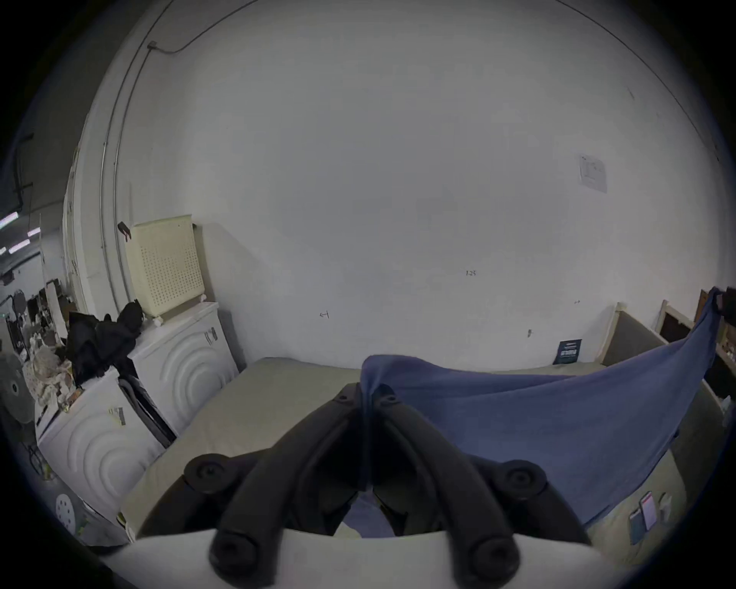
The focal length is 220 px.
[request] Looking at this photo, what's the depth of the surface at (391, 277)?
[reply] 88.1 cm
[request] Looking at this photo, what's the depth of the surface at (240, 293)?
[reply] 106.3 cm
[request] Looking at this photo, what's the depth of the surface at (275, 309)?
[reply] 104.4 cm
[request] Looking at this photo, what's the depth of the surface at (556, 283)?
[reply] 74.2 cm
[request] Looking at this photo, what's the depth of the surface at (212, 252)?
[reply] 101.6 cm
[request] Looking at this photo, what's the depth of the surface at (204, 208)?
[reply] 93.2 cm
